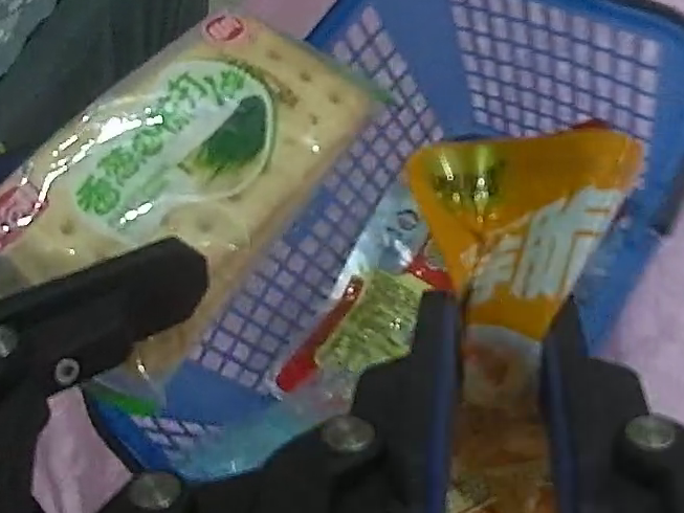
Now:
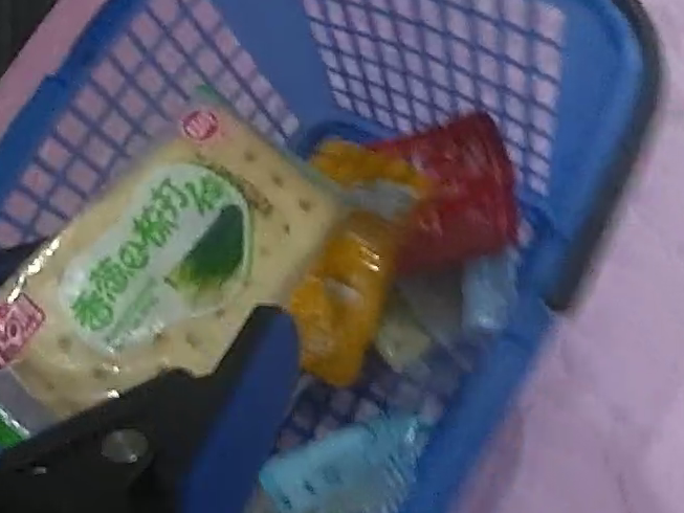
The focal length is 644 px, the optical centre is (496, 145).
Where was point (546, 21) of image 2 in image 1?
[647, 52]
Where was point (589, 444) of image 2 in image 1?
[674, 381]
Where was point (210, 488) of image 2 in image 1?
on the gripper
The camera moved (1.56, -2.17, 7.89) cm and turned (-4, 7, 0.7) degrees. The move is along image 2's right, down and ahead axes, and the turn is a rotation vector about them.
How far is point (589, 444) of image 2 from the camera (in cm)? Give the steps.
Match in image 1: (674, 381)
Lens distortion: too large to triangulate
Depth by eye: about 22.8 cm
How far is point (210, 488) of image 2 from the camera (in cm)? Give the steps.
Match in image 1: it moves with the camera, so can't triangulate
Depth by eye: about 7.0 cm
